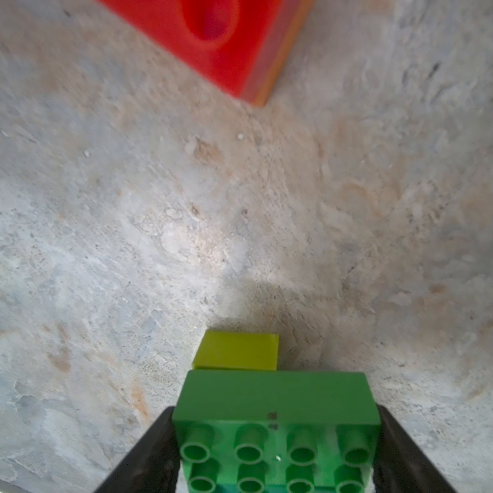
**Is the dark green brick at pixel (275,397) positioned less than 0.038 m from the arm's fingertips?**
yes

